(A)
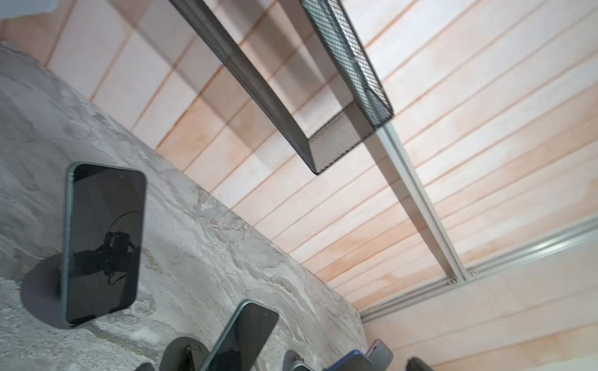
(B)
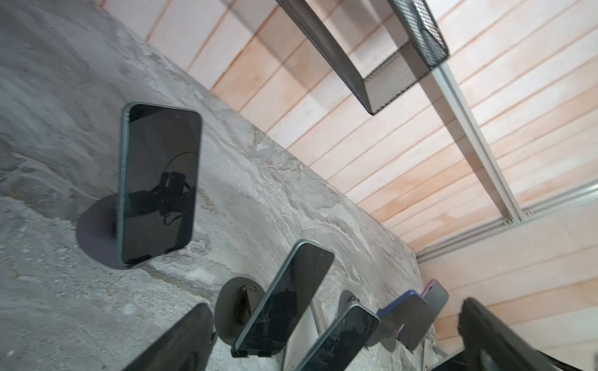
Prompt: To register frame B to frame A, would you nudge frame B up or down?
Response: down

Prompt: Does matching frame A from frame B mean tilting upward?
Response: yes

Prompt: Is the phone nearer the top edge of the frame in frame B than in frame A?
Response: yes

